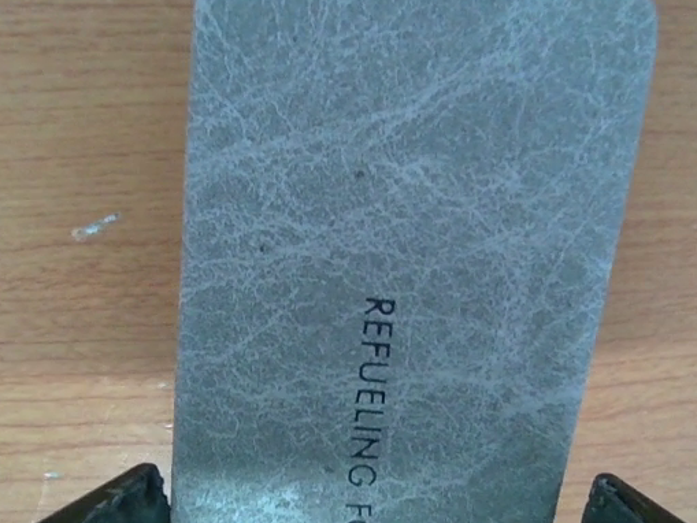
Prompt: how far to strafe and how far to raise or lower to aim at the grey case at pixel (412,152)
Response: right 0.4 cm, up 5.8 cm

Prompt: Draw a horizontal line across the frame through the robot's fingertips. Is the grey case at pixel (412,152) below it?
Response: no

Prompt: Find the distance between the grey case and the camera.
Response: 7.5 cm

